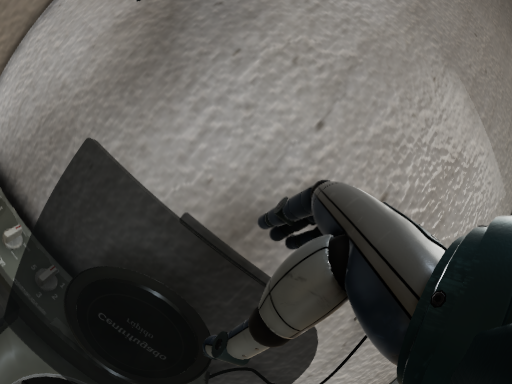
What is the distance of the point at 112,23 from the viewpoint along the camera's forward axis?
10.46 inches

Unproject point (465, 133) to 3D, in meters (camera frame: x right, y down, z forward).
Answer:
(0.440, -0.123, 0.340)

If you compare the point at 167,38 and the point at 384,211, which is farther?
the point at 167,38

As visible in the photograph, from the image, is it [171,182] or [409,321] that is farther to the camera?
[171,182]

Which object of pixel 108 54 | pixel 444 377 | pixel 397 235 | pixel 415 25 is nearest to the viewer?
pixel 444 377

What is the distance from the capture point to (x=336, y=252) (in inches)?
3.02

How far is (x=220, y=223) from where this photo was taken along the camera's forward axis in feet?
1.036

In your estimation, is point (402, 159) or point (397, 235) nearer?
point (397, 235)

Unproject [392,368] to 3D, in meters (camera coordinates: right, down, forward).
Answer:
(0.337, 0.436, 0.390)

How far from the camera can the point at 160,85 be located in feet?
0.945

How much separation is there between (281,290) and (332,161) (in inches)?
10.63

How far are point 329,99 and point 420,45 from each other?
0.263 metres

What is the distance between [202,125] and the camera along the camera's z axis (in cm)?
30.0

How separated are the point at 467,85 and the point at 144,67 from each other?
64.1cm

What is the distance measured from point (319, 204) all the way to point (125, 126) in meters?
0.300

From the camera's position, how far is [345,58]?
30.5 cm

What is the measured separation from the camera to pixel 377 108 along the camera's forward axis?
0.318 meters

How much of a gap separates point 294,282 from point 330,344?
1.298 feet

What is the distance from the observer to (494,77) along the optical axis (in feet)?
1.107

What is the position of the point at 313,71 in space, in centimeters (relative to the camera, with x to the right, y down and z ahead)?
(8.4, -17.6, 30.4)

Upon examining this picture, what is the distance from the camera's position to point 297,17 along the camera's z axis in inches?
11.50

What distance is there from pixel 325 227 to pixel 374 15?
433 mm

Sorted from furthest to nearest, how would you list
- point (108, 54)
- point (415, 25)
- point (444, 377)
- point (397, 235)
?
point (415, 25)
point (108, 54)
point (397, 235)
point (444, 377)
